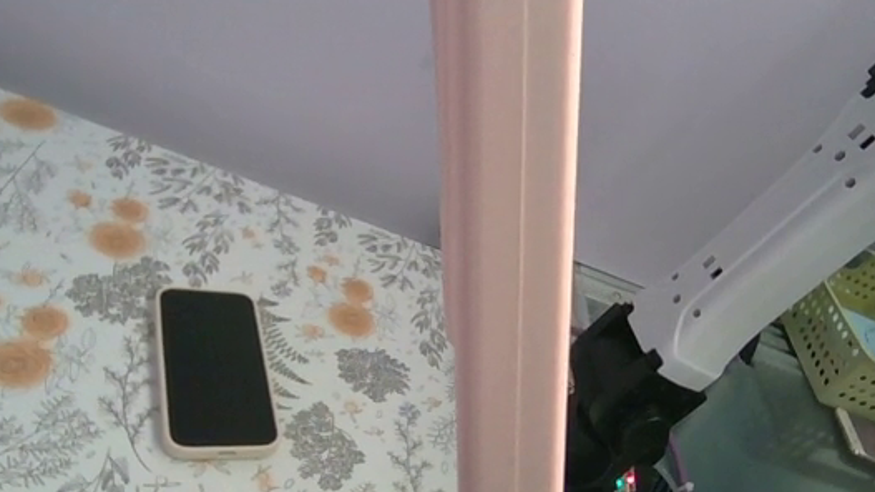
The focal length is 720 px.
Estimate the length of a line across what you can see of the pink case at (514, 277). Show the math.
Actual span ≈ 1.2 cm
Endpoints: (445, 277), (570, 277)
Apparent span = 570 - 445 = 125 px
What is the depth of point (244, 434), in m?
0.476
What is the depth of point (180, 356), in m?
0.499
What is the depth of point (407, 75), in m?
0.687
